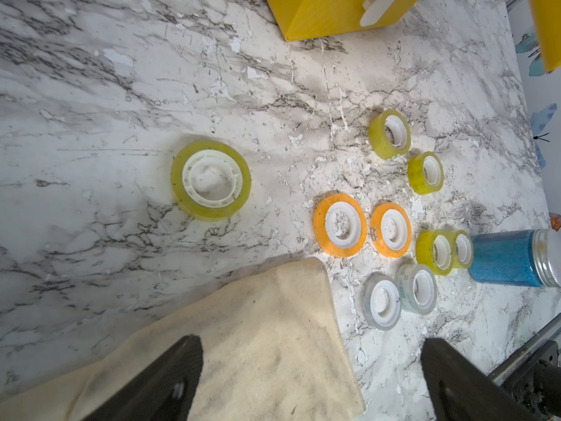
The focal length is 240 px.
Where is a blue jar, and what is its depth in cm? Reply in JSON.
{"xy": [517, 258], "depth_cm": 27.1}
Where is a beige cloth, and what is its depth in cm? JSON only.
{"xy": [276, 364], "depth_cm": 16.3}
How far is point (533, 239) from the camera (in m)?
0.27
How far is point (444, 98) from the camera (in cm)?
35.6
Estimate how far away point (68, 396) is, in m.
0.11
